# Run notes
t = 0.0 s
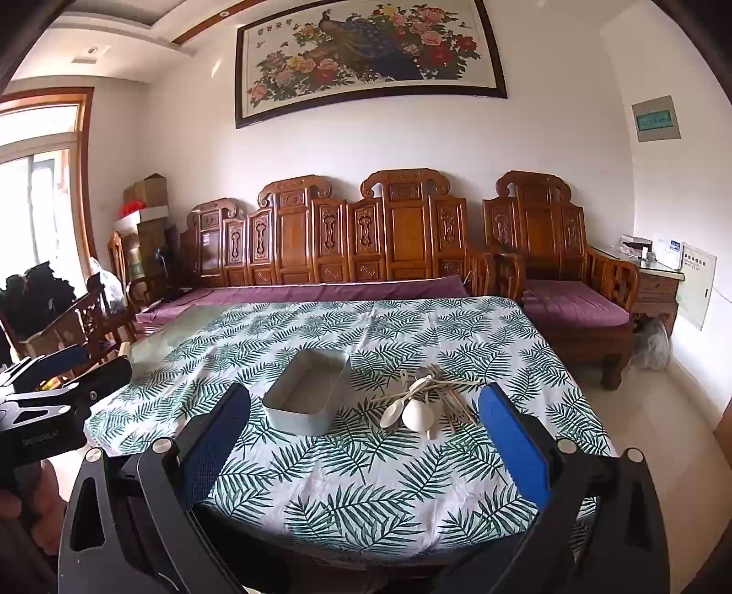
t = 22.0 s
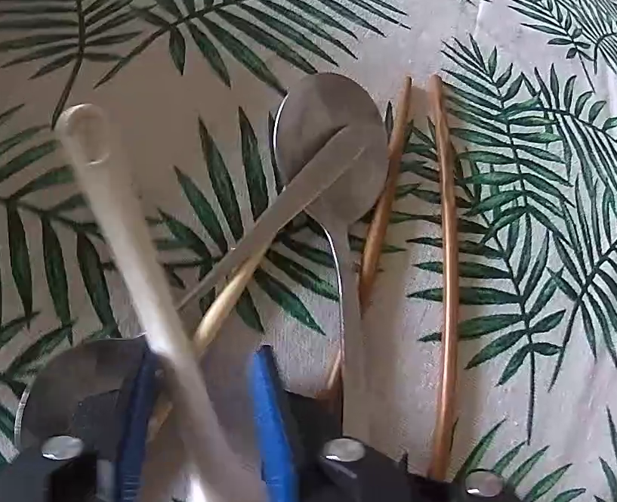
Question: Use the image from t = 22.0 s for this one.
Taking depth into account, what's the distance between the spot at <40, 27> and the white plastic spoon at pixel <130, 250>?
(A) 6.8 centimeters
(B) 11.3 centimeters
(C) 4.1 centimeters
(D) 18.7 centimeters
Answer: (B)

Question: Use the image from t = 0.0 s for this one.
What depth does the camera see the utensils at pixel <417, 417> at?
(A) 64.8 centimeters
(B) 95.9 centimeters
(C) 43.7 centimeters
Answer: (C)

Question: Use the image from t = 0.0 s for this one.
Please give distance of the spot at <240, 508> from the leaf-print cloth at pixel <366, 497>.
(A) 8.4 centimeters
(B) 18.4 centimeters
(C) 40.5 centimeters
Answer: (B)

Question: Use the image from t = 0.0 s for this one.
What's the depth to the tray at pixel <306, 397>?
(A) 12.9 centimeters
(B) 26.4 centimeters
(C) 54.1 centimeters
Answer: (C)

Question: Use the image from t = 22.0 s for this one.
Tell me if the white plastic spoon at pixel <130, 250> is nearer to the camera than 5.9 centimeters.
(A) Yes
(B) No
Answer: (B)

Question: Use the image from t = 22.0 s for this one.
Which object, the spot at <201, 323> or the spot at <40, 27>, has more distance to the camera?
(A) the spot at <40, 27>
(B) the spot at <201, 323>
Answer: (A)

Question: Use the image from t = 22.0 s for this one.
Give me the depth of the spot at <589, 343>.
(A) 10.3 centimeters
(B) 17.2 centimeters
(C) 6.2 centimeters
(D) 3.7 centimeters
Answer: (B)

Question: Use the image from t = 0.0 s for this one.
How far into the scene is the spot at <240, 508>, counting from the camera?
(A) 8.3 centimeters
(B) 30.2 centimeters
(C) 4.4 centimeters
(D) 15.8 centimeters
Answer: (B)

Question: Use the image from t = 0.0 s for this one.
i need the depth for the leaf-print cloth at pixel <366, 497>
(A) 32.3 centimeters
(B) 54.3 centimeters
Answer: (A)

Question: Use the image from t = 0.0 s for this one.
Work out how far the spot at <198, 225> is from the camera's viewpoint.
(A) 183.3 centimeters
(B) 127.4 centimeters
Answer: (A)

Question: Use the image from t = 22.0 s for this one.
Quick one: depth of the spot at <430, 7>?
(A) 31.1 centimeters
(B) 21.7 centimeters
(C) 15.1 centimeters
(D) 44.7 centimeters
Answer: (B)

